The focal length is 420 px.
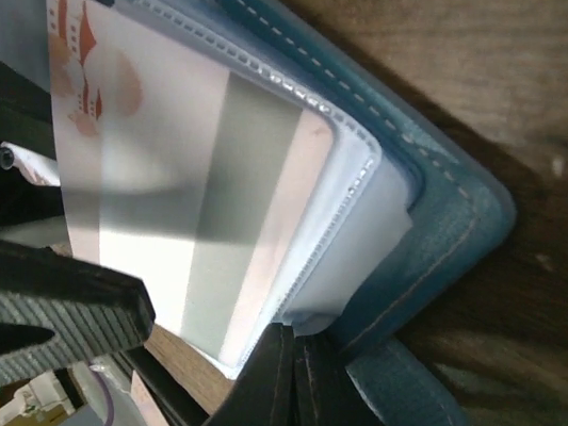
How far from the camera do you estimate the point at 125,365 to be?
0.343m

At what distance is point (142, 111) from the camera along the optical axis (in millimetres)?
76

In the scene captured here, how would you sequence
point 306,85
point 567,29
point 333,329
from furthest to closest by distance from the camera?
point 333,329 → point 306,85 → point 567,29

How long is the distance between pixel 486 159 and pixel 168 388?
0.903ft

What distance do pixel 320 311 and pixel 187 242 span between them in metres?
0.033

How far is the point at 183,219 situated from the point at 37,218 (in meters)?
0.051

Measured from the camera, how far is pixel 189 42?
6.7 centimetres

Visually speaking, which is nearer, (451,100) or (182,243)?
(451,100)

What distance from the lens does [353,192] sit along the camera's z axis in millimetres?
64

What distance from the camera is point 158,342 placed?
0.232 m

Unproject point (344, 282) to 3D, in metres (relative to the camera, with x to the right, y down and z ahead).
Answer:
(0.011, 0.012, 0.075)

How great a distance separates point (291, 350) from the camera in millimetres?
78

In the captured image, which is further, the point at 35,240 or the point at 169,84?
the point at 35,240

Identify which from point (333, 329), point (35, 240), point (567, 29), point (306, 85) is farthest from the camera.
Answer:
point (35, 240)

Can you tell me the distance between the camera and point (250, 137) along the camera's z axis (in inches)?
2.70

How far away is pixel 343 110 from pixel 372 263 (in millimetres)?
26

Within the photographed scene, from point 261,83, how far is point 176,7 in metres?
0.019

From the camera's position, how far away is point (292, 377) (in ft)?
0.231

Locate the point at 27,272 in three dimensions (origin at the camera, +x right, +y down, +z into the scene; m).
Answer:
(-0.039, 0.009, 0.063)

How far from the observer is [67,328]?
0.071 meters

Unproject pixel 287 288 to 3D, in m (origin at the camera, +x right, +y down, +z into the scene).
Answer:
(0.001, 0.015, 0.082)

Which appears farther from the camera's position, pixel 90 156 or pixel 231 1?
pixel 90 156

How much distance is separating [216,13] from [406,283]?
54 mm
